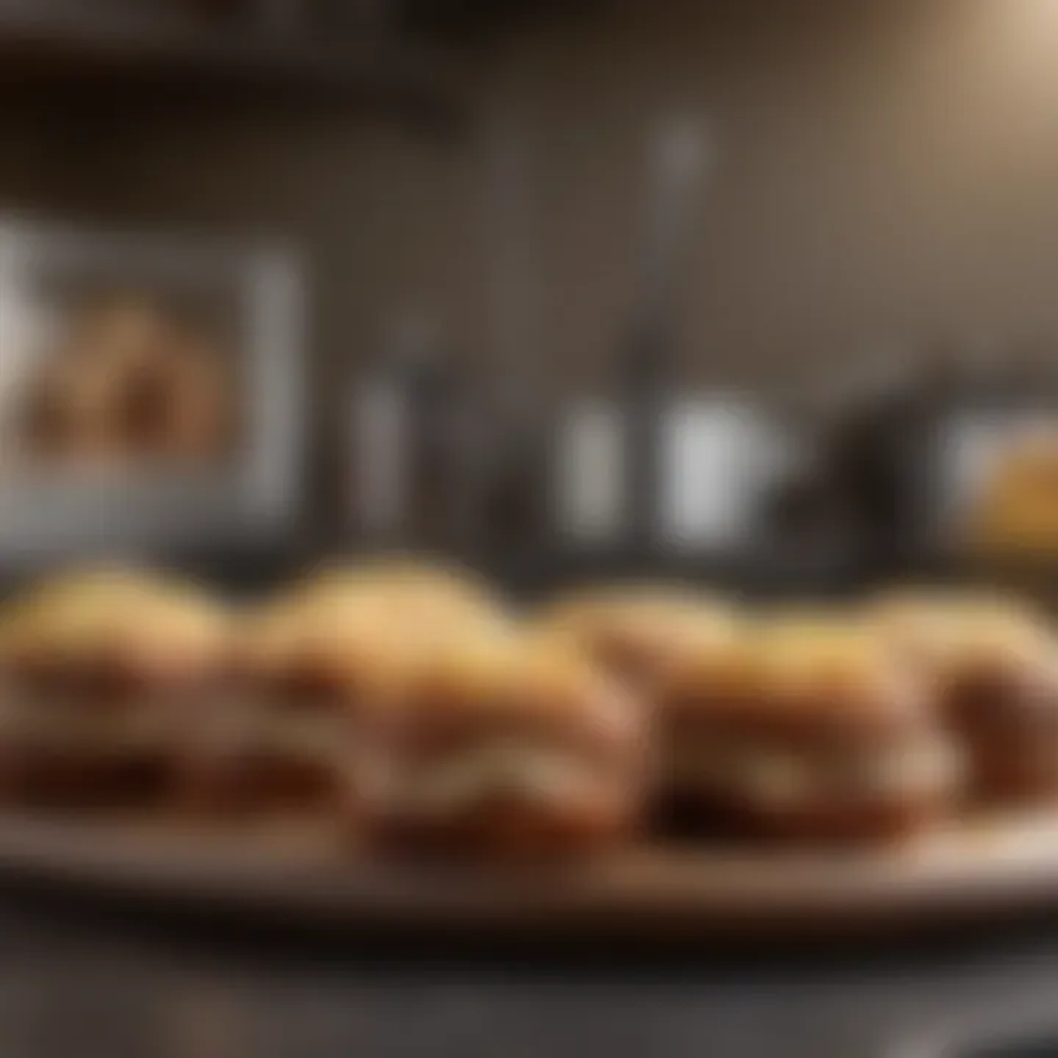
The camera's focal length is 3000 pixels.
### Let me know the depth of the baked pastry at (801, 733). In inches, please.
The baked pastry at (801, 733) sits about 28.1 in away.

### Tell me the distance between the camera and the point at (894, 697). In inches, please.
That's 28.2 in.

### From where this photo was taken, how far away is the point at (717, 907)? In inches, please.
About 25.4 in.

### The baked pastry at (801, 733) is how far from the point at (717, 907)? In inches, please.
The distance is about 3.1 in.

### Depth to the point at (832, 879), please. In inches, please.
Around 26.0 in.

